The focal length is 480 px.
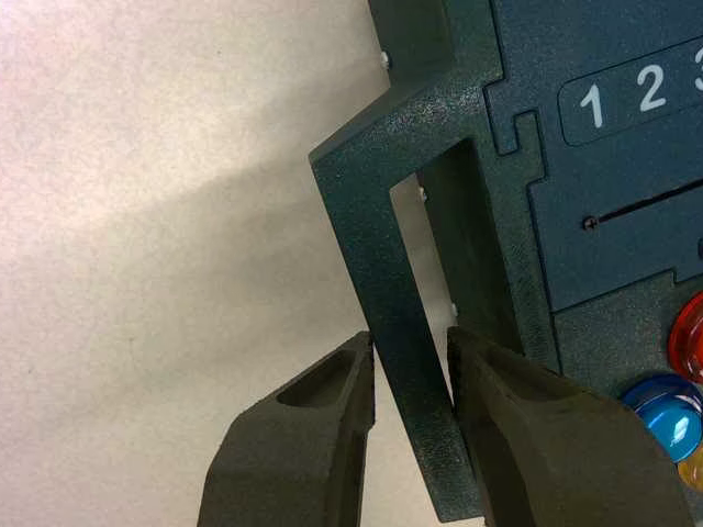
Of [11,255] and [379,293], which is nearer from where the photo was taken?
[379,293]

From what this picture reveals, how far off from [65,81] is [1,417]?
0.146 meters

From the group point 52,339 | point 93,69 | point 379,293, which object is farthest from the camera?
point 52,339

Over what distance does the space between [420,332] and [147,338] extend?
13.9cm

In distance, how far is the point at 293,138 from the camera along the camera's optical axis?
0.621ft

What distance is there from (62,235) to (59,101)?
0.166 feet

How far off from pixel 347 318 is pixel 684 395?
0.131 m

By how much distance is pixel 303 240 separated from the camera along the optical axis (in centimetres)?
20.3

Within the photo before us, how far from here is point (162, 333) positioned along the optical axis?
0.209 metres

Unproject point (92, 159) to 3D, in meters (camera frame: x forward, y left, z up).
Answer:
(0.184, 0.097, 0.039)

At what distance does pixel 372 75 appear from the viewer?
0.185 m

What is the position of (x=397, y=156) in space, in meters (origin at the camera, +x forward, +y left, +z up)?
(0.106, -0.010, 0.024)

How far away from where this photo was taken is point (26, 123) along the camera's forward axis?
178mm

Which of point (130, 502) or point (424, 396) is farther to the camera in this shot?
point (130, 502)

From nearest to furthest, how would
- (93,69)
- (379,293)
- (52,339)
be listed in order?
(379,293) < (93,69) < (52,339)

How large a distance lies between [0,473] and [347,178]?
226 mm

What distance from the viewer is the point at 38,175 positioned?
18.3 centimetres

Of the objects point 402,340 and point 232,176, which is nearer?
point 402,340

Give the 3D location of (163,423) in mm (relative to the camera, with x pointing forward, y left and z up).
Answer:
(223, 86, -74)

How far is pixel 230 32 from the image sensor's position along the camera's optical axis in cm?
17.5

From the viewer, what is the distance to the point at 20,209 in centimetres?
18.7

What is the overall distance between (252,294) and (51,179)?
87mm

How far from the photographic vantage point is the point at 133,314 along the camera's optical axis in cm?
20.5
